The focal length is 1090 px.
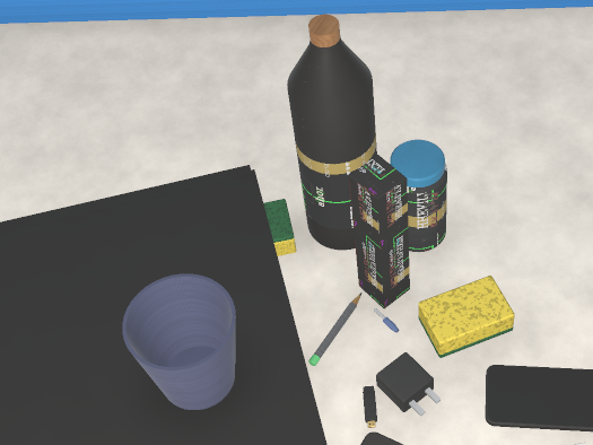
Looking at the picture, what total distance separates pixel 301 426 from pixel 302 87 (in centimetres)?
36.4

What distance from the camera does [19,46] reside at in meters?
1.547

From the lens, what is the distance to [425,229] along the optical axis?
1.224 meters

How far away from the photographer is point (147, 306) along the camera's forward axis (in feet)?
2.920

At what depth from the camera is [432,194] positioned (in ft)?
3.866

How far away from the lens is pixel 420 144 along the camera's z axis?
1188 mm

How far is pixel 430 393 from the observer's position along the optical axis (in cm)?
113.4

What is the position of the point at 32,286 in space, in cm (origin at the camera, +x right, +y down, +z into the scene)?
(-24.2, 5.8, 100.7)

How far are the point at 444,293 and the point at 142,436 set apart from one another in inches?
16.43

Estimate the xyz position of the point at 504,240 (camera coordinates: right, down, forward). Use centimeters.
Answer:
(24.2, 2.0, 126.3)

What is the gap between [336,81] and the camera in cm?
108.0

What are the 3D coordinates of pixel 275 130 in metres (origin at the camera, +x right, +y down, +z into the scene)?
(-0.027, -0.118, 1.403)

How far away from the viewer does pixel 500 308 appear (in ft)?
3.830

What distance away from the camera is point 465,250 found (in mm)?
1259
